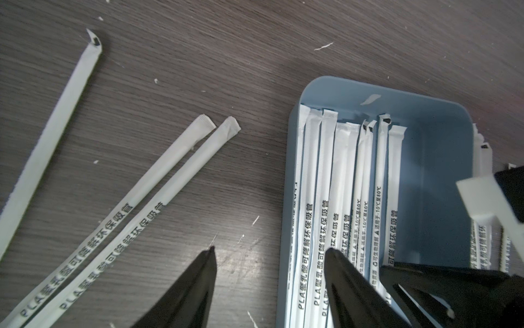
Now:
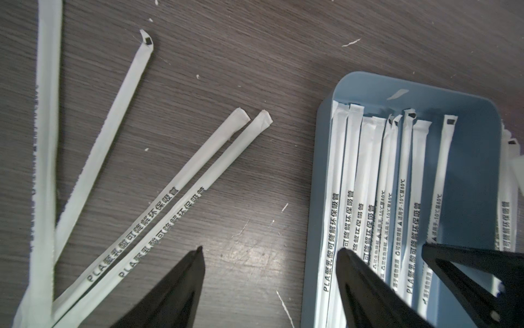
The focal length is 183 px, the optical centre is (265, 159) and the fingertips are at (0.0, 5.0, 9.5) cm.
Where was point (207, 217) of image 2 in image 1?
[168, 235]
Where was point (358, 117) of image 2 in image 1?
[332, 123]
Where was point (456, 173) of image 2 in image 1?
[432, 179]
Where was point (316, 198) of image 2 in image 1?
[289, 210]
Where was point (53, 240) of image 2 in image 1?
out of view
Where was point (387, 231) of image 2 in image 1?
[363, 241]
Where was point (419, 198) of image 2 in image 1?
[395, 206]
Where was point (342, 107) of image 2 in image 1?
[315, 112]
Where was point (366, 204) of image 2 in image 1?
[342, 214]
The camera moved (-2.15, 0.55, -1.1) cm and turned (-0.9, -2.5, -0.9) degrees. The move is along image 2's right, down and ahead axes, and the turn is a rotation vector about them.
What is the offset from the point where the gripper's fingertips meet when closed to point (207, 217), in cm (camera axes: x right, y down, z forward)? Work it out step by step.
Same point in image 1: (168, 235)
Lens distortion: small
With the camera's turn undone = (168, 235) rotated by (0.9, 2.5, 0.9) degrees = (177, 229)
Parallax in x = 177 - 207 = -30 px
Pixels from centre = 177 - 265 = -88 px
Depth = (focal length * move right - pixels from centre * move ahead) / parallax = (183 * (-2.15) - (-88) * (-1.1)) / (-30) = (-393.45 - 96.8) / (-30) = -490.25 / (-30) = 16.3 cm
Right of the camera ~ -5.1 cm
Down from the camera ~ 4.9 cm
From the fingertips = (right, down, depth) - fingertips = (-5.1, 4.9, 16.3) - (0.0, 5.0, 9.5) = (-5.1, -0.1, 6.8) cm
Would the fingertips close on that exact spot? no
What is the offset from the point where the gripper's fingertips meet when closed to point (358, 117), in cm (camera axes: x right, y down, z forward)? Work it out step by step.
Same point in image 1: (332, 123)
Lens distortion: small
With the camera's turn undone = (332, 123) rotated by (0.9, 2.5, 0.9) degrees = (342, 120)
Parallax in x = 342 - 358 = -16 px
Pixels from centre = 342 - 265 = 77 px
Depth = (focal length * move right - pixels from centre * move ahead) / parallax = (183 * (-2.15) - 77 * (-1.1)) / (-16) = (-393.45 - (-84.7)) / (-16) = -308.75 / (-16) = 19.3 cm
Right of the camera ~ 9.9 cm
Down from the camera ~ -4.1 cm
From the fingertips = (right, down, depth) - fingertips = (9.9, -4.1, 19.3) - (0.0, 5.0, 9.5) = (9.9, -9.1, 9.8) cm
Would the fingertips close on that exact spot? no
